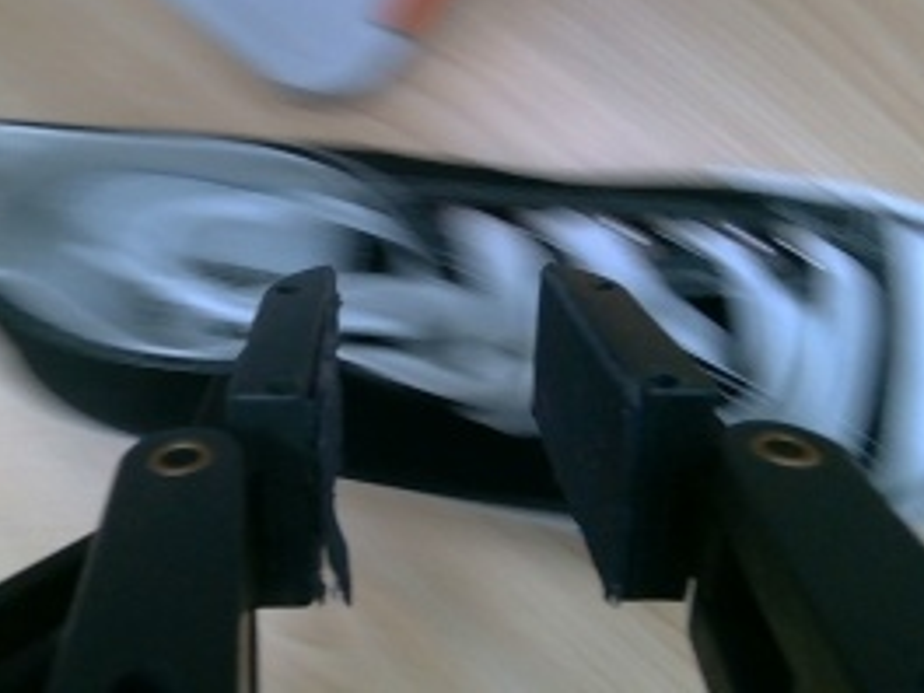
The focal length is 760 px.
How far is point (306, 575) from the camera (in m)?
0.08
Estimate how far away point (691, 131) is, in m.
0.22
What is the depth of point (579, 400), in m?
0.09
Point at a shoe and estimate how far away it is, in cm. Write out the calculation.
Pixel: (876, 330)
Edge pixels: (480, 499), (504, 178)
Size in pixels = sqrt((504 - 480)^2 + (499 - 178)^2) = 322 px
Physical size: about 8.4 cm
Depth = focal length * physical size / size in pixels = 760 * 8.4 / 322 = 19.8 cm
